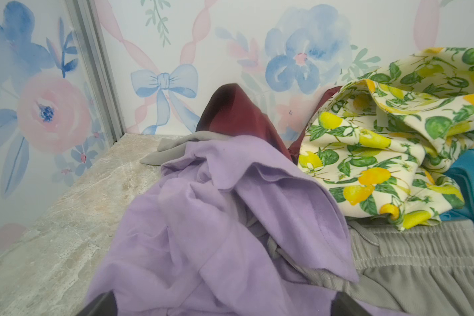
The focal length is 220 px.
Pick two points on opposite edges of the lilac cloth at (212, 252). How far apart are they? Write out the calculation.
Physical size ~ 22.1 cm
Endpoints: (108, 252), (351, 254)
Size in pixels = sqrt((351 - 108)**2 + (254 - 252)**2) = 243 px
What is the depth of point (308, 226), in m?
0.179
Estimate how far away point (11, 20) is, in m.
0.297
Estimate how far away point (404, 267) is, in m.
0.180
